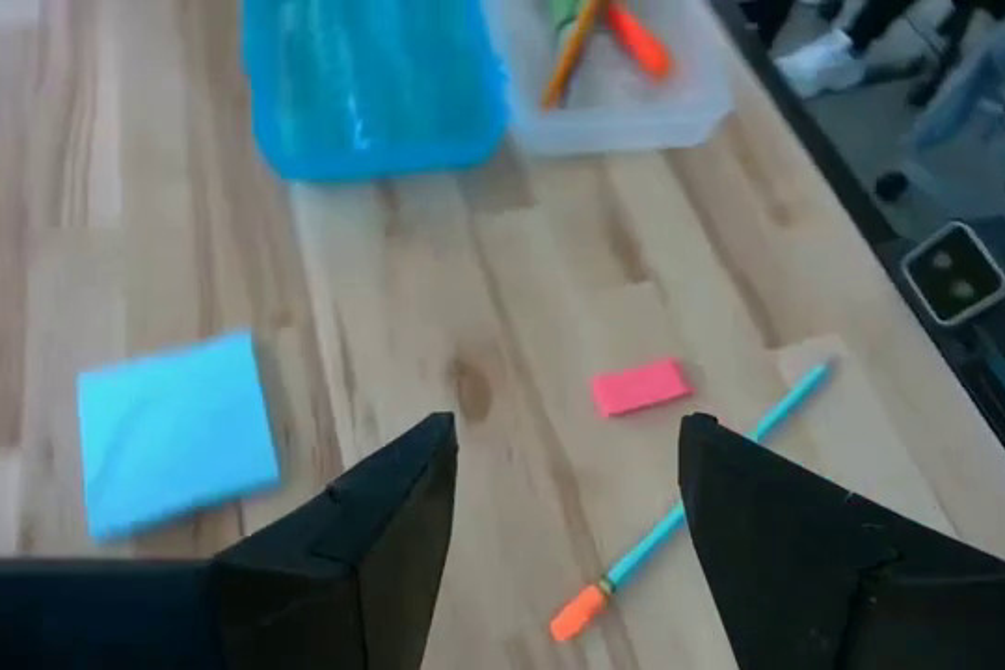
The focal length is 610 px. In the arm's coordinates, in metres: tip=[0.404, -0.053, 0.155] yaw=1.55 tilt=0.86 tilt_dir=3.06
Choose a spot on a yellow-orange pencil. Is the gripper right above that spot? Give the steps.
Yellow-orange pencil: pixel (553, 92)
Where the gripper would land: (523, 578)
Gap right in the picture ≈ 0.018 m
Gap up in the picture ≈ 0.286 m
Picture right, in the arm's axes = (cos(yaw), sin(yaw)) = (cos(1.55), sin(1.55)) = (0.021, 1.000)
Picture up, in the arm's axes = (-sin(yaw), cos(yaw)) = (-1.000, 0.021)
Move = gap right × picture right + gap up × picture up = 0.018 × (0.021, 1.000) + 0.286 × (-1.000, 0.021) = (-0.286, 0.024) m
Goal = tip + move = (0.404, -0.053) + (-0.286, 0.024) = (0.118, -0.029) m
Length of the move = √((-0.286)² + 0.024²) = 0.287 m
Lined up (within 0.02 m)? 0.287 ≥ 0.02, so no
